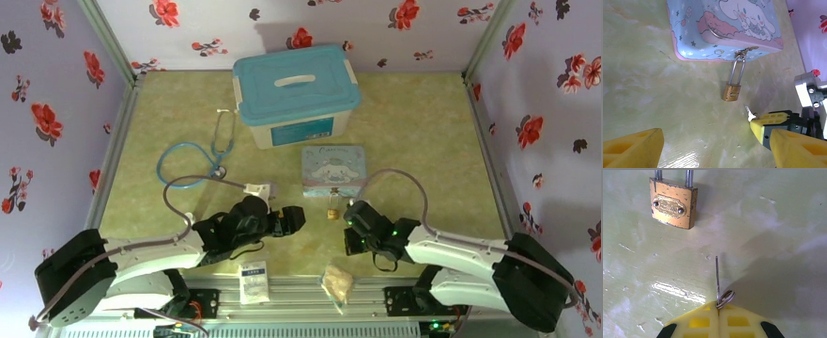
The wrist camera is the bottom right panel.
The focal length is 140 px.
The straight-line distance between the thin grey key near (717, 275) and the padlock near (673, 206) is 5cm.
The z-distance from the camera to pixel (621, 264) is 11cm.
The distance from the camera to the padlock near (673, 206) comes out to 8cm.
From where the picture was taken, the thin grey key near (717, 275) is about 10cm away.
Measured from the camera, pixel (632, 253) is 11cm away.
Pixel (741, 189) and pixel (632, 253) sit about 10cm from each other.
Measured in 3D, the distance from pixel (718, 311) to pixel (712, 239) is 5cm.
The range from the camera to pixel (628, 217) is 11cm.
